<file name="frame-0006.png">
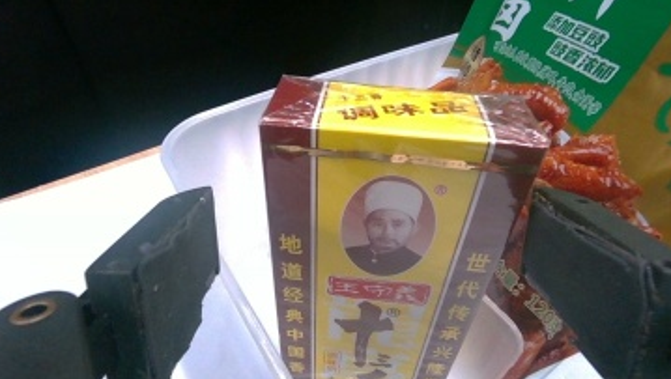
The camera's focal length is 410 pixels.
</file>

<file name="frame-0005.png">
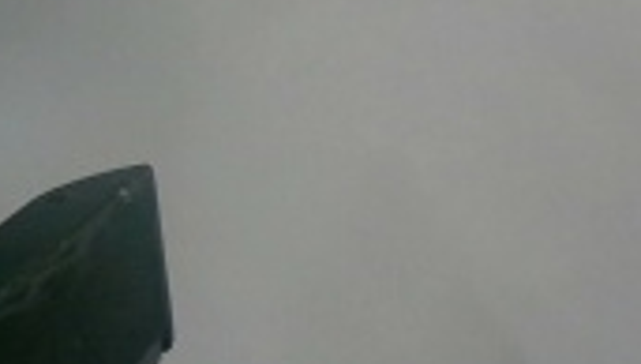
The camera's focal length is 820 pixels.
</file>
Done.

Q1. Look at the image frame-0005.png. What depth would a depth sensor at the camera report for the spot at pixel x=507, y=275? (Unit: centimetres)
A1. 18.1 cm

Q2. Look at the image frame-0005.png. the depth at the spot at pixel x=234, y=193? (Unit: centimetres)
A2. 20.9 cm

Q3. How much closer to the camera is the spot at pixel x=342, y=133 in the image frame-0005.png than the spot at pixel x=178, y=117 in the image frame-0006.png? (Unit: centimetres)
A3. 92.9 cm

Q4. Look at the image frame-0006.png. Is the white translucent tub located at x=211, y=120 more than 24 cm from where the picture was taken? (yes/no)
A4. no

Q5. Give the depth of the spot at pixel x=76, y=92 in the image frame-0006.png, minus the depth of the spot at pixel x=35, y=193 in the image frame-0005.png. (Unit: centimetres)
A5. 74.1 cm

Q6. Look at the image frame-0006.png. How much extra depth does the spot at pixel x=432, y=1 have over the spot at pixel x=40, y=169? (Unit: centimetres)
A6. 32.0 cm

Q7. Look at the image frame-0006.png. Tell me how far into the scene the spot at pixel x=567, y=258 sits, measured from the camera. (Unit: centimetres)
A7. 7.9 cm

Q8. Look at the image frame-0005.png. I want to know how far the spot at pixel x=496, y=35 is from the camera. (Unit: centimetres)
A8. 22.3 cm

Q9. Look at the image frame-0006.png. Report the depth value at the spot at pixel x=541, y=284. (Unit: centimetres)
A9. 8.8 cm

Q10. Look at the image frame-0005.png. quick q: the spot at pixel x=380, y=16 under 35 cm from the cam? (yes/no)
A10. yes

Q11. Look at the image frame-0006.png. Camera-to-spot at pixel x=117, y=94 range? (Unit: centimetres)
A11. 101.5 cm

